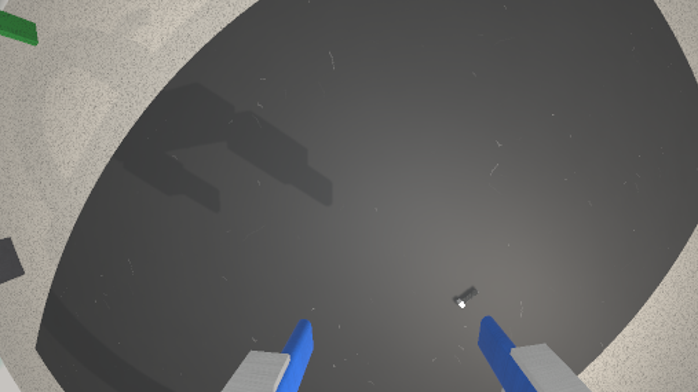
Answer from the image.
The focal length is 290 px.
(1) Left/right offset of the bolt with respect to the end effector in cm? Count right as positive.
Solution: 8.2
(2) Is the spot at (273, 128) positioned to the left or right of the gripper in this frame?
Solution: left
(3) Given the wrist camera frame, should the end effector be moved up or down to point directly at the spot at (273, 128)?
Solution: up
